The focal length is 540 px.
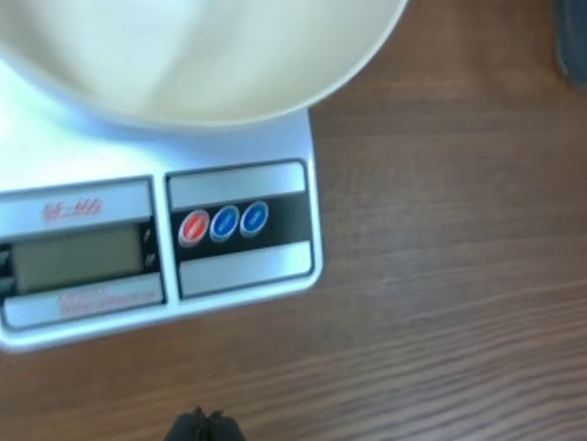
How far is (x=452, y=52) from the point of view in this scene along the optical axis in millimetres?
329

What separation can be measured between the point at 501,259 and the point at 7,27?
0.287 m

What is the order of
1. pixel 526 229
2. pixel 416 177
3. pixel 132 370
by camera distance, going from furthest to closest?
pixel 526 229
pixel 416 177
pixel 132 370

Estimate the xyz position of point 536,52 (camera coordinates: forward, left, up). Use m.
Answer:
(0.359, -0.145, 0.101)

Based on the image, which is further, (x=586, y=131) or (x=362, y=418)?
(x=586, y=131)

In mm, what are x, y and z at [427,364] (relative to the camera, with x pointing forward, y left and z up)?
(311, -73, -81)

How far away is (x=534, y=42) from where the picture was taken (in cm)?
35.8

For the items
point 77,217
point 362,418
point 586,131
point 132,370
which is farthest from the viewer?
point 586,131

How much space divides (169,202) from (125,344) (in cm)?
6.8

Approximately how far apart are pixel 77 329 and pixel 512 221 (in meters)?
0.259

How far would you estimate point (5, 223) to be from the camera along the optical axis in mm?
195

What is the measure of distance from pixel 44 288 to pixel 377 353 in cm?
17.7

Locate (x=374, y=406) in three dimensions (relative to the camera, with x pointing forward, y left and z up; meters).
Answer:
(0.294, -0.042, -0.100)

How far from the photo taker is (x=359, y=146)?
0.297 meters

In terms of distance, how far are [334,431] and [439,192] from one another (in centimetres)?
14.3

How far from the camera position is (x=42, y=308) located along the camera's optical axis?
0.667 feet

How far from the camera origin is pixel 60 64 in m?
0.191

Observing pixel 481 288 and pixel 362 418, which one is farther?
pixel 481 288

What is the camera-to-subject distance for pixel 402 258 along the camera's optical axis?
12.07 inches

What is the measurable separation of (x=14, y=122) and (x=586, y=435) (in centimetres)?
37.9

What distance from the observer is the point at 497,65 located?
344 millimetres

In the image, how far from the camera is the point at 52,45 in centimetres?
19.1
